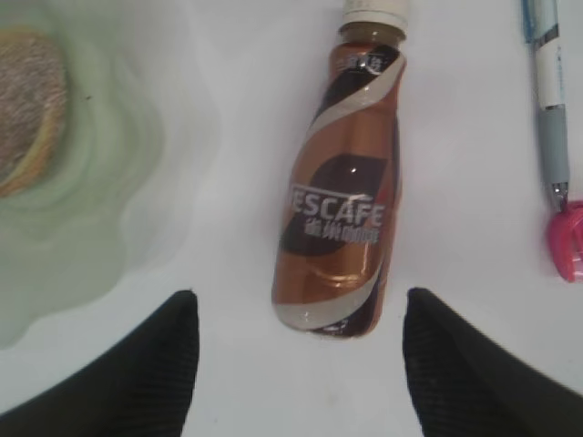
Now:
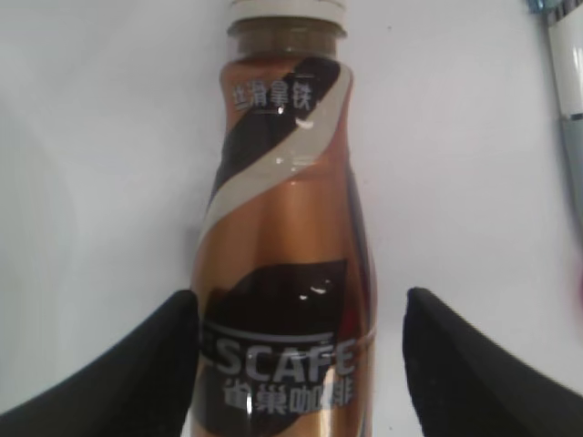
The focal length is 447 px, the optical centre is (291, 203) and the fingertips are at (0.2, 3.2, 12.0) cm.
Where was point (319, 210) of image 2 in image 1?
[375, 129]
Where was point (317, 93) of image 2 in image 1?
[384, 64]
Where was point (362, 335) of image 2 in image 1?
[389, 207]
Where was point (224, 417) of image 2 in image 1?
[302, 242]
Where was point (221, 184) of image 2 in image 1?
[320, 113]
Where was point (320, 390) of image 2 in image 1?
[360, 230]
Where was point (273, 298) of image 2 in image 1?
[342, 172]
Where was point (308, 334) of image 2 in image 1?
[358, 194]
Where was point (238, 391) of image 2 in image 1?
[313, 225]
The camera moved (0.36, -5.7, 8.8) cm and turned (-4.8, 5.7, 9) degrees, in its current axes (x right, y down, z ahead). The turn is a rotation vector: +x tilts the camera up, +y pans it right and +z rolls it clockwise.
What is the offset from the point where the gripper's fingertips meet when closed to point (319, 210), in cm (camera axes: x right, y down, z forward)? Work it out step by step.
Match in image 1: (375, 129)
Lens distortion: small
Corrected for the turn = (375, 129) rotated by (4.8, -5.7, -9) degrees = (315, 82)
Disparity in y = 82 - 210 = -128 px
Pixels from centre = 82 - 203 = -121 px
Depth = (focal length · move down - pixels from centre · move ahead) / disparity = (447 · (-5.7) - (-121) · 8.8) / (-128) = (-2547.9 - (-1064.8)) / (-128) = -1483.1 / (-128) = 11.6 cm
Right of the camera = (x - centre x) · depth / focal length = (319 - 291) · 11.6 / 447 = 0.7 cm
Down from the camera = (y - centre y) · depth / focal length = (210 - 203) · 11.6 / 447 = 0.2 cm
From the fingertips = (right, down, depth) - fingertips = (0.7, 0.2, 11.6) - (0.2, 3.2, 12.0) = (0.5, -3.0, -0.4) cm
Between the fingers? no
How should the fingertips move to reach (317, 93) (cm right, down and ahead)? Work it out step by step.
Match in image 1: (384, 64)
Lens distortion: small
Corrected for the turn = (384, 64) rotated by (4.8, -5.7, -9) degrees = (315, 14)
Disparity in y = 14 - 93 = -79 px
Pixels from centre = 14 - 203 = -189 px
Depth = (focal length · move down - pixels from centre · move ahead) / disparity = (447 · (-5.7) - (-189) · 8.8) / (-79) = (-2547.9 - (-1663.2)) / (-79) = -884.7 / (-79) = 11.2 cm
Right of the camera = (x - centre x) · depth / focal length = (317 - 291) · 11.2 / 447 = 0.7 cm
Down from the camera = (y - centre y) · depth / focal length = (93 - 203) · 11.2 / 447 = -2.8 cm
From the fingertips = (right, down, depth) - fingertips = (0.7, -2.8, 11.2) - (0.2, 3.2, 12.0) = (0.5, -6.0, -0.8) cm
Between the fingers? no
